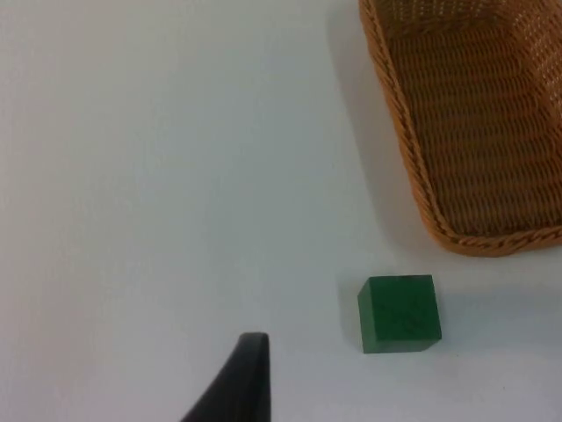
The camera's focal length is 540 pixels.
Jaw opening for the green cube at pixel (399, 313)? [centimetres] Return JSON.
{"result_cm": 6.4}
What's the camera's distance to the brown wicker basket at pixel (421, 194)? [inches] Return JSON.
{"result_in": 16.4}
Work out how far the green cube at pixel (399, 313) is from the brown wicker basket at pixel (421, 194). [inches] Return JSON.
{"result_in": 3.7}
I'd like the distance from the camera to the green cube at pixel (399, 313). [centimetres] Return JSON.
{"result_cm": 39.2}
